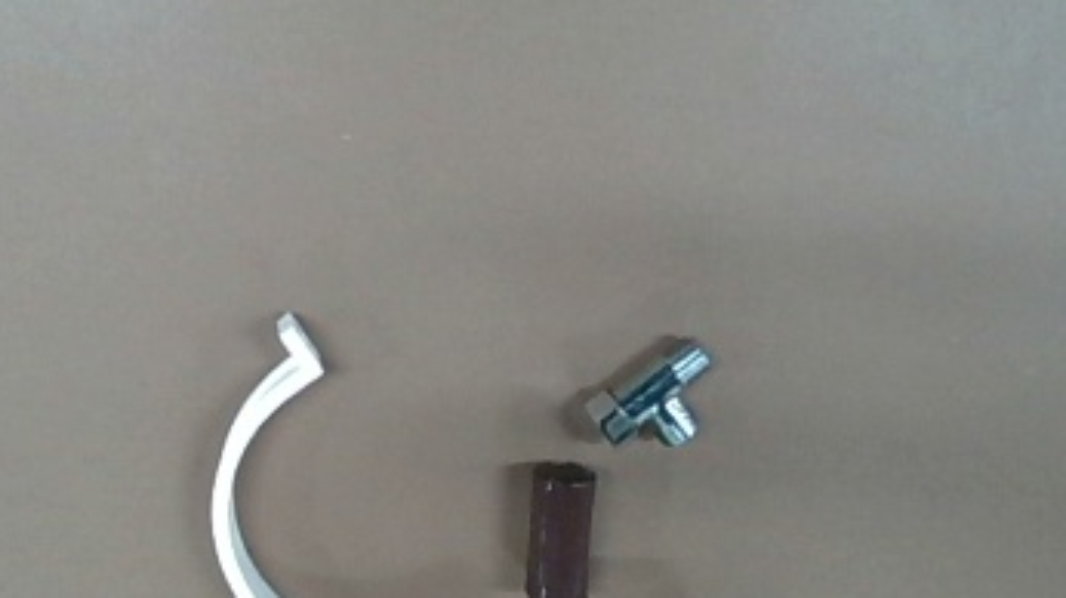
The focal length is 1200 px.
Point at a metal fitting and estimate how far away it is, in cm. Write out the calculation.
Location: (645, 396)
Endpoints: (641, 371), (684, 442)
Size in the image = √((684 - 641)² + (442 - 371)²) = 83 px
Actual size ≈ 3.9 cm
Distance = focal length · actual size / size in the image = 1200 · 3.9 / 83 = 56.4 cm
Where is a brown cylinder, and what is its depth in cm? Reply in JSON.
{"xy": [556, 528], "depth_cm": 54.6}
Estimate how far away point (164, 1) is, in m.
0.505
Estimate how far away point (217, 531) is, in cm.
53.4
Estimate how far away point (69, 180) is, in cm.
51.7
